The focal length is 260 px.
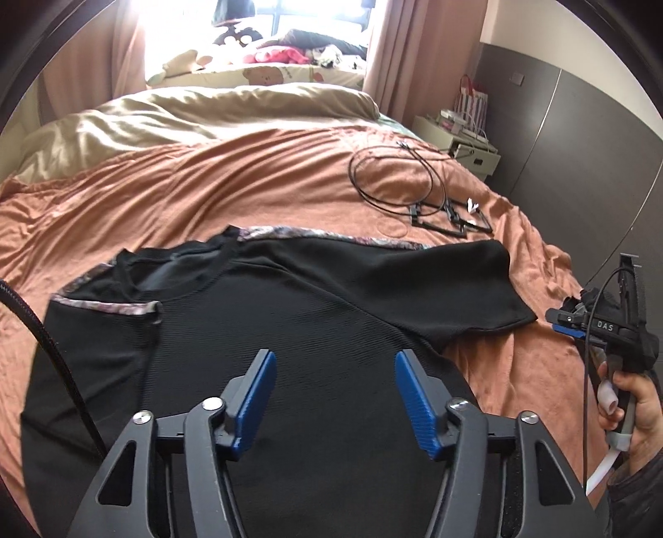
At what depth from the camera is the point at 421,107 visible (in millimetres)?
1067

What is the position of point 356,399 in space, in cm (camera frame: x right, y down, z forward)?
(2.0, 9.6, 20.3)

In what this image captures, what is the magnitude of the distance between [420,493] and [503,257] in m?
0.341

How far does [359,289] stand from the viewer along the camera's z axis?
282mm

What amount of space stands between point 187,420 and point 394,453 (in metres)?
0.175

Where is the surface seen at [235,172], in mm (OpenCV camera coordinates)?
(-164, -193, 375)

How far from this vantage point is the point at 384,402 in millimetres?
202

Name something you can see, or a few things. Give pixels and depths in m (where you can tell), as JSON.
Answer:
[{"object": "coiled cable", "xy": [441, 192]}, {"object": "beige duvet", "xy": [187, 116], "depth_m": 0.533}, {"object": "orange bedspread", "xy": [207, 186], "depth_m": 0.350}, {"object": "white nightstand", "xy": [464, 141], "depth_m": 0.956}]

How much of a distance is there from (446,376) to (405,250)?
0.182 meters

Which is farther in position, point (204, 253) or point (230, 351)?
point (204, 253)

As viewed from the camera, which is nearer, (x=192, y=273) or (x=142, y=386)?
(x=142, y=386)

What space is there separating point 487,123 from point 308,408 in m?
1.661

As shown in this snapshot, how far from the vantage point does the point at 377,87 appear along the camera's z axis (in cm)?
93.6

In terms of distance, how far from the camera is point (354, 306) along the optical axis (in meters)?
0.267

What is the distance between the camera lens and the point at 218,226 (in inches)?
13.13

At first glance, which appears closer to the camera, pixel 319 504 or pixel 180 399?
pixel 319 504

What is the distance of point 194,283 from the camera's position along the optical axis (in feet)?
0.863

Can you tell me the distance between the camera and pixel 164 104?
1.640 ft
